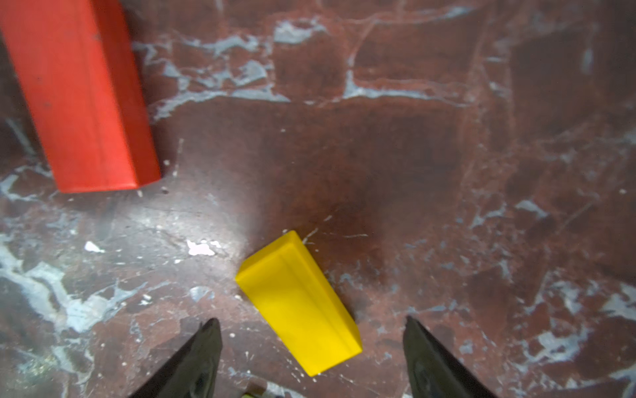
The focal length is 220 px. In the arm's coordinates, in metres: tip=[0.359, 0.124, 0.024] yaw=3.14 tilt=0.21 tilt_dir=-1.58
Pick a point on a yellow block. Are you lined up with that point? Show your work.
Yellow block: at (299, 302)
Spot straight below the gripper: (312, 322)
Error right in the picture ≈ -0.006 m
Error up in the picture ≈ 0.010 m
Picture right, in the arm's axes = (cos(yaw), sin(yaw)) = (cos(3.14), sin(3.14)) = (-1.000, 0.002)
Picture up, in the arm's axes = (-sin(yaw), cos(yaw)) = (-0.002, -1.000)
Move = error right × picture right + error up × picture up = -0.006 × (-1.000, 0.002) + 0.010 × (-0.002, -1.000) = (0.006, -0.010) m
Goal = tip + move = (0.359, 0.124) + (0.006, -0.010) = (0.365, 0.114) m
Distance to move = √(0.006² + (-0.010)²) = 0.012 m
Lined up (within 0.02 m)? 0.012 < 0.02, so yes
